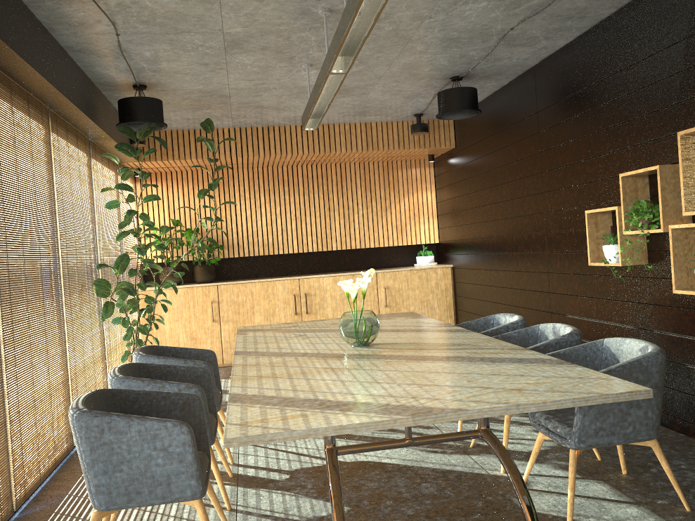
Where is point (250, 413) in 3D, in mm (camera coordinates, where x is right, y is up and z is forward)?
(-426, -675, 2741)

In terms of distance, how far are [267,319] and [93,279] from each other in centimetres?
308

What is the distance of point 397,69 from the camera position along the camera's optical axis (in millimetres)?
6577

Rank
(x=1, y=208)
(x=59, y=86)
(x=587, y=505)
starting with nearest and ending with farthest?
(x=587, y=505) → (x=1, y=208) → (x=59, y=86)

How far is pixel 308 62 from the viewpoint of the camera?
20.1ft

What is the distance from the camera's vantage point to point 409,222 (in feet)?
34.4

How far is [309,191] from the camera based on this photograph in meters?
10.2

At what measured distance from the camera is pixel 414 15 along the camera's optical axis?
507 cm

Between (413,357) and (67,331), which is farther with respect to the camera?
(67,331)

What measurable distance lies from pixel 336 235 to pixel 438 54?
15.1 ft

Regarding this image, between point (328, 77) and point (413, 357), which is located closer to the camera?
point (413, 357)

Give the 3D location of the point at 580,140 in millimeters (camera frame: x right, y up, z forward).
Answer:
(2242, 1162, 6007)

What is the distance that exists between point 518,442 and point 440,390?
2379 mm

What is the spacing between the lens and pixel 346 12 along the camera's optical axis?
354 cm

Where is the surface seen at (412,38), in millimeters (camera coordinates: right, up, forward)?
(587, 2015, 5654)

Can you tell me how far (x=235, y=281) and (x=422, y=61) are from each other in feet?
15.1

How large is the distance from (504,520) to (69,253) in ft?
14.7

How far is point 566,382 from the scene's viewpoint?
115 inches

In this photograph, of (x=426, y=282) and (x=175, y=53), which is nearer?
(x=175, y=53)

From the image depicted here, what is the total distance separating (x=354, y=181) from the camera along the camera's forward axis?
10346 mm

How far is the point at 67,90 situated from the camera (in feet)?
17.4

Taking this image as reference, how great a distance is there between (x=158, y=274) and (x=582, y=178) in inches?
266

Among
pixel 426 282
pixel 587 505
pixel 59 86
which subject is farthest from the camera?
pixel 426 282
